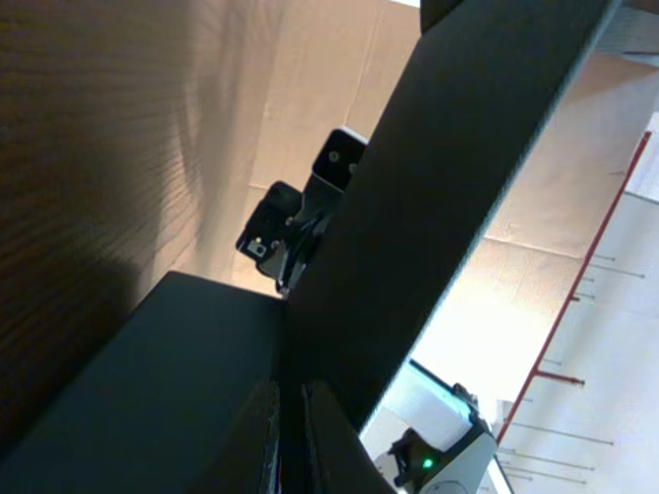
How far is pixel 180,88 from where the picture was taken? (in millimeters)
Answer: about 258 mm
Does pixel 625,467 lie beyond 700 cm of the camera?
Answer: no
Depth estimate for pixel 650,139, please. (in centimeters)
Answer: about 291.6 cm
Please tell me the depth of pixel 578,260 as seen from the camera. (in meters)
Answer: about 1.072 m
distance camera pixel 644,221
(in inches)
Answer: about 127.7 in
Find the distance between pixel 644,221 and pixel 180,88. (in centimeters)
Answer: about 374.6 cm
